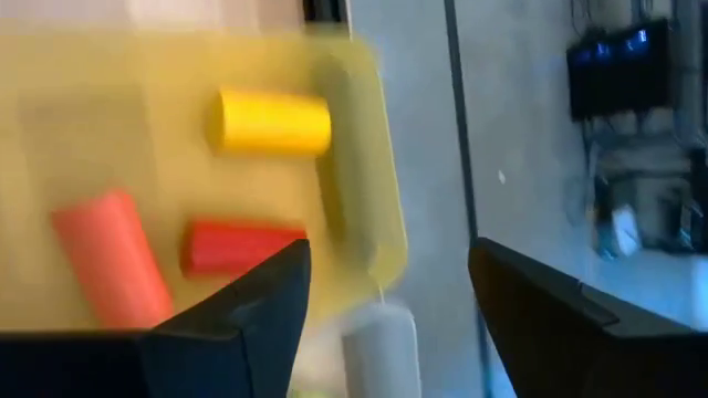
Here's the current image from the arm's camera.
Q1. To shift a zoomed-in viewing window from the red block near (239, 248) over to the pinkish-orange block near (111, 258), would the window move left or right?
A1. Left

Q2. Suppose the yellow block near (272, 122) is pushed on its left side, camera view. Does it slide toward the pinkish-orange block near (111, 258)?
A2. No

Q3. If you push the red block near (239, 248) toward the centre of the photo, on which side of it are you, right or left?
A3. Left

